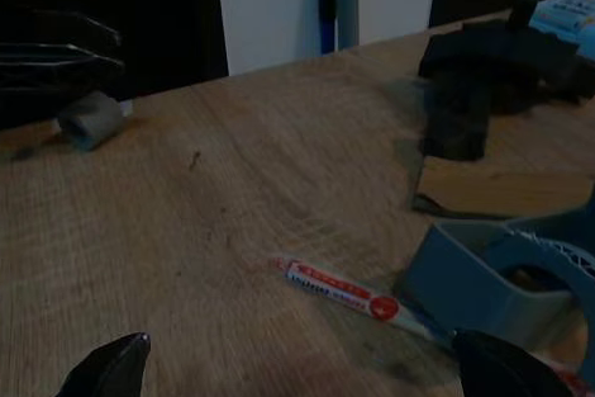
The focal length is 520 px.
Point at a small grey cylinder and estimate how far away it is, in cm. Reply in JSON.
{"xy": [91, 118], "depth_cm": 32.1}
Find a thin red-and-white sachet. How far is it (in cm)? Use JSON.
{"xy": [344, 287], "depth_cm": 21.2}
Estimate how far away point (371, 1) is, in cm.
74.3
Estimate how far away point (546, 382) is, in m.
0.082
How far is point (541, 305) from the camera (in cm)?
16.3
